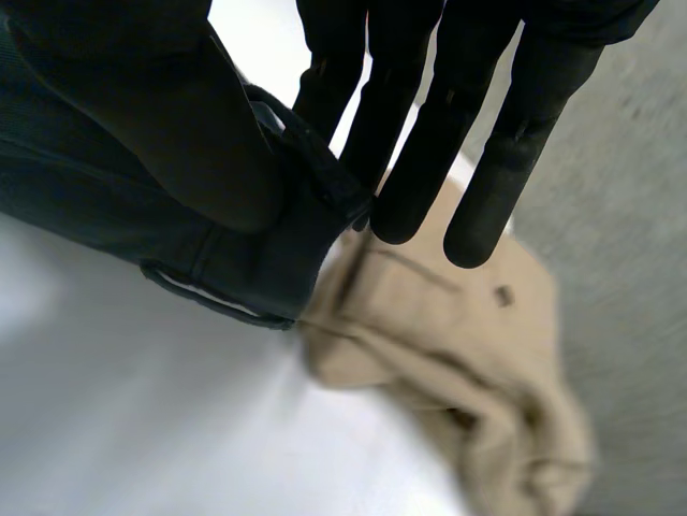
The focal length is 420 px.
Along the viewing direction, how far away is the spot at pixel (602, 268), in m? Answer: 0.705 m
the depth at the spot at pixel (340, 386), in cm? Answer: 24.0 cm
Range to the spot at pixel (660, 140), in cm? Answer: 58.1 cm
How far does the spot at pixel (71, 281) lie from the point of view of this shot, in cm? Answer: 18.4 cm
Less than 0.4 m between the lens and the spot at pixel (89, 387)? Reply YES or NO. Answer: YES
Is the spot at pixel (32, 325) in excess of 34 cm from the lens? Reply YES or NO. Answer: NO
